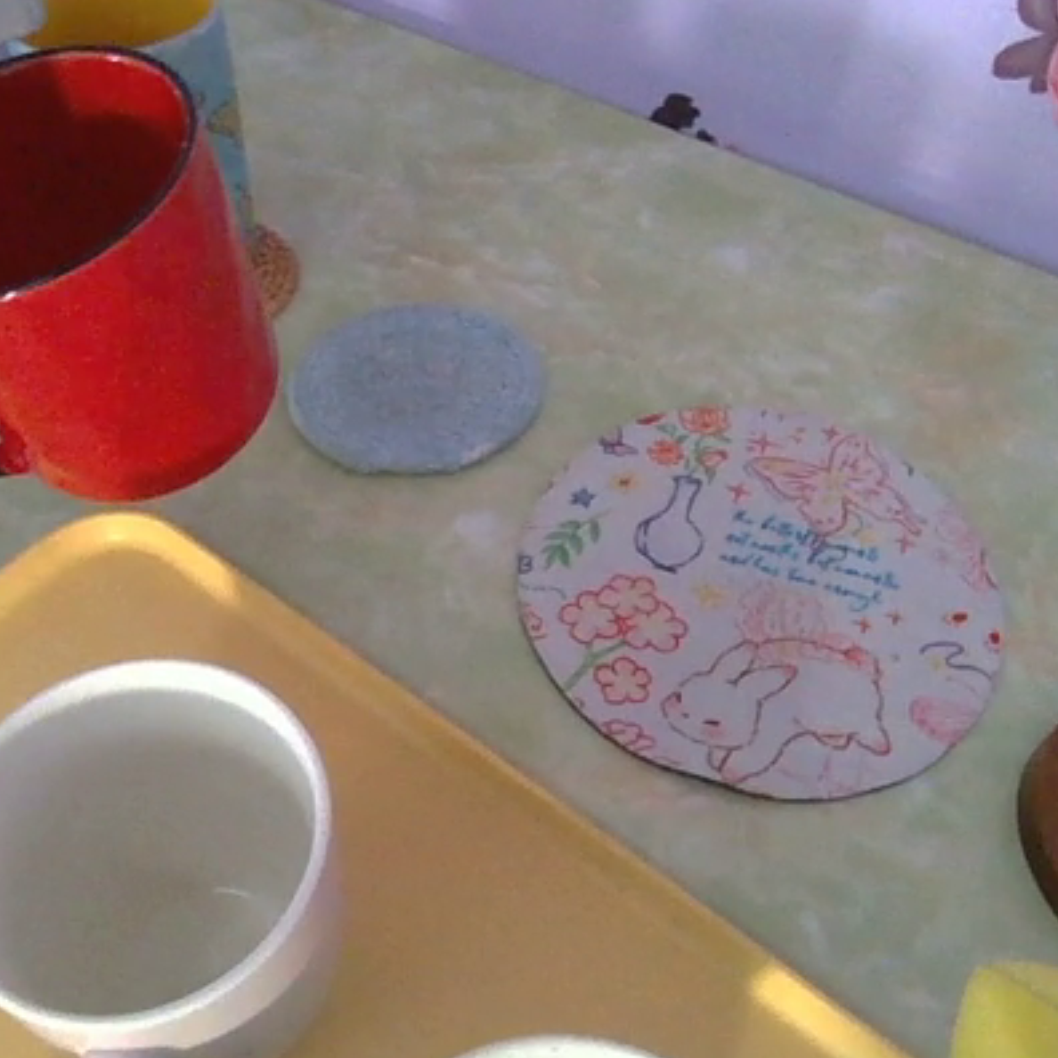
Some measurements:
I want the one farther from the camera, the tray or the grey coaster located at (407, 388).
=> grey coaster
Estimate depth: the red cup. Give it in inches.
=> 11.4
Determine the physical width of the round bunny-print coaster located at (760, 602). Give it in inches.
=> 6.7
